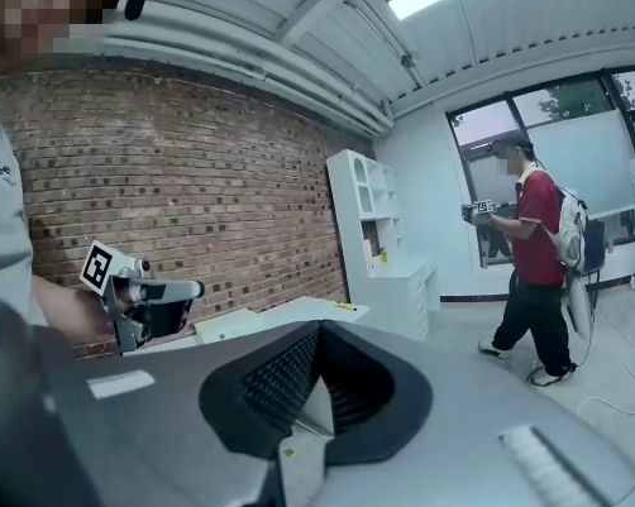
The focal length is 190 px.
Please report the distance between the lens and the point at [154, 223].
By my estimate, the point at [154, 223] is 0.85 m from the camera.
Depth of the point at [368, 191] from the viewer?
The point at [368, 191] has a depth from the camera of 1.70 m.
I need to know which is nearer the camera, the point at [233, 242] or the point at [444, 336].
When the point at [233, 242] and the point at [444, 336] are compared by distance to the camera, the closer is the point at [233, 242].
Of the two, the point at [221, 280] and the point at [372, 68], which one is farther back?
Of the two, the point at [221, 280] and the point at [372, 68], the farther is the point at [372, 68].
